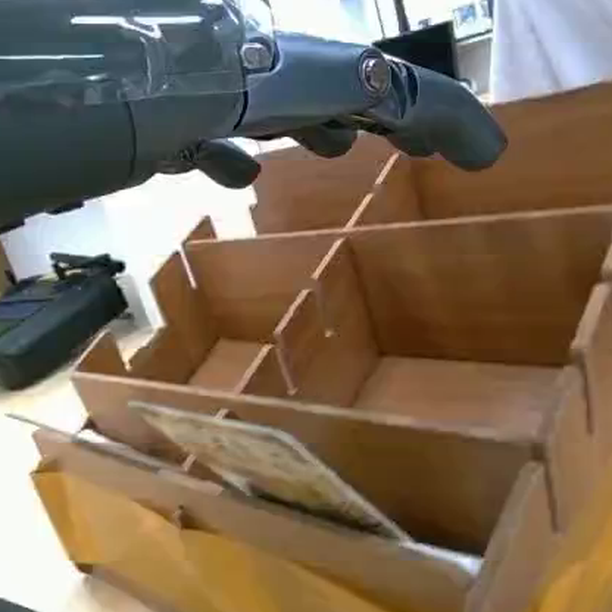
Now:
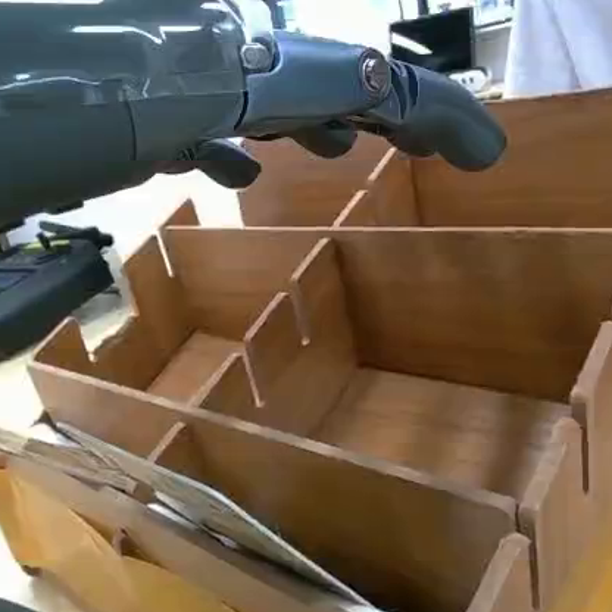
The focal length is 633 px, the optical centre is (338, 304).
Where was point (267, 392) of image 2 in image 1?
[298, 380]
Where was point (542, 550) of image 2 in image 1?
[556, 478]
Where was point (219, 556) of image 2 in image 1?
[273, 513]
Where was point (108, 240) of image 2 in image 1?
[120, 267]
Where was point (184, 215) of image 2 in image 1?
[203, 230]
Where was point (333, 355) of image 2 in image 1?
[354, 345]
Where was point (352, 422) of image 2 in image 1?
[379, 401]
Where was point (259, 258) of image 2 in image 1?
[278, 262]
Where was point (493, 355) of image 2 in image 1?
[500, 332]
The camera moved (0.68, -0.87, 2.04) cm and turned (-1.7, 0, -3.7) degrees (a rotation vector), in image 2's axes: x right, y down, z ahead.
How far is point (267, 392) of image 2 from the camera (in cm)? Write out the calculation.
Same point in image 1: (298, 380)
Lens distortion: small
Without the rotation = (298, 380) rotated by (1.7, 0, 3.7) degrees = (294, 358)
Parallax in y = 358 − 392 = -34 px
Pixels from centre = 358 − 304 = 54 px
Depth = (focal length × move down − pixels from centre × move ahead) / parallax = (633 × (-0.87) − 54 × 2.04) / (-34) = (-550.71 − 110.16) / (-34) = -660.87 / (-34) = 19.4 cm
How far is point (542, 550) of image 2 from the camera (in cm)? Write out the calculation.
Same point in image 1: (556, 478)
Lens distortion: small
Without the rotation = (556, 478) rotated by (1.7, 0, 3.7) degrees = (543, 472)
Parallax in y = 472 − 550 = -78 px
Pixels from centre = 472 − 304 = 168 px
Depth = (focal length × move down − pixels from centre × move ahead) / parallax = (633 × (-0.87) − 168 × 2.04) / (-78) = (-550.71 − 342.72) / (-78) = -893.43 / (-78) = 11.5 cm
